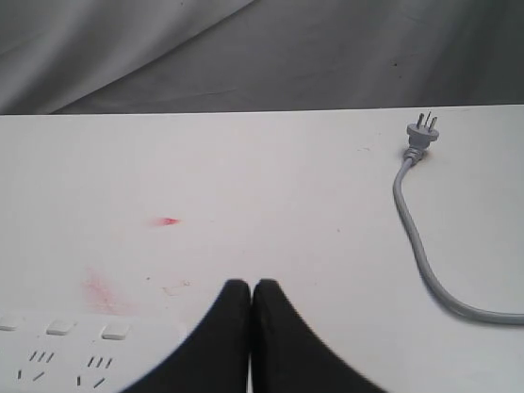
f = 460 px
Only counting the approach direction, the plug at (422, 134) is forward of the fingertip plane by 39.9 centimetres.
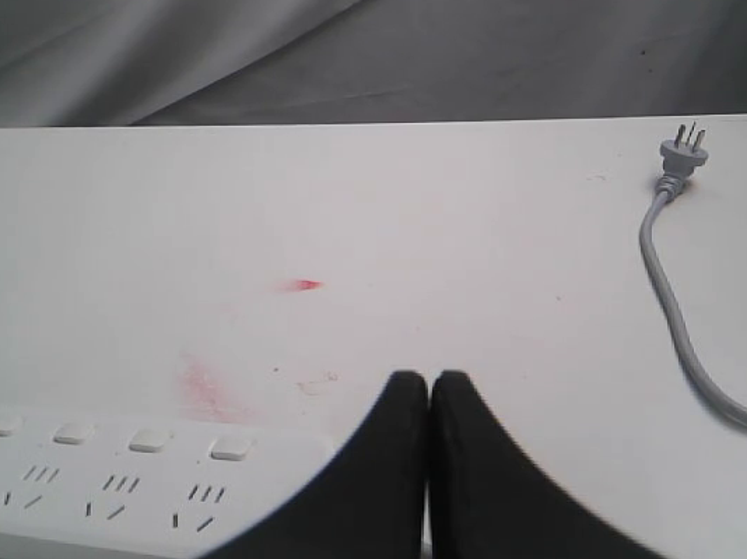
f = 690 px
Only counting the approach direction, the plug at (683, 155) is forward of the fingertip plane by 40.0 centimetres.
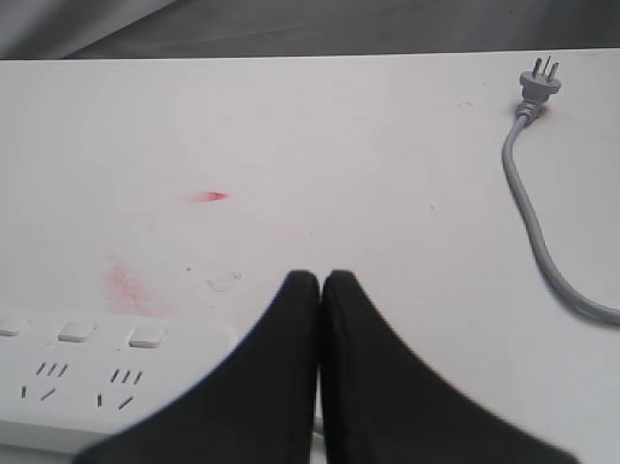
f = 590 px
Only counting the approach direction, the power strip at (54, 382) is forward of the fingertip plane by 14.9 centimetres.
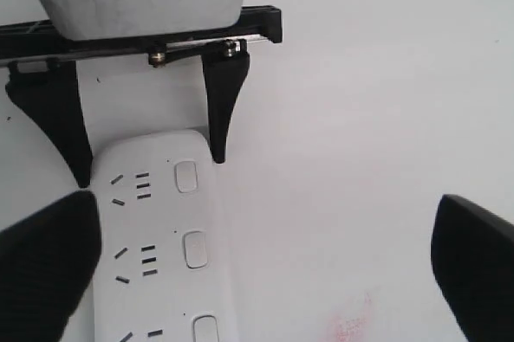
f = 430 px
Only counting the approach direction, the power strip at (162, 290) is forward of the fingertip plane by 8.4 centimetres.
